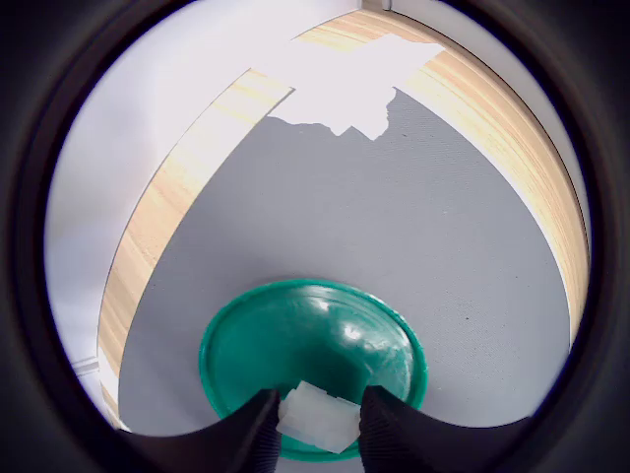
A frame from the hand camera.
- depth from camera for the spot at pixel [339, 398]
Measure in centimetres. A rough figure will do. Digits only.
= 9
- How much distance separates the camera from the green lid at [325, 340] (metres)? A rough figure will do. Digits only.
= 0.09
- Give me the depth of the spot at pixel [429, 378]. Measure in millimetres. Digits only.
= 88
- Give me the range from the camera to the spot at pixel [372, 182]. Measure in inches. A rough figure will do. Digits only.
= 4
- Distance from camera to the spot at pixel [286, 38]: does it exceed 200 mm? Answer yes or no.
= No.
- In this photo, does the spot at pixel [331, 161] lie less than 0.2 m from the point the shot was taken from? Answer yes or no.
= Yes.
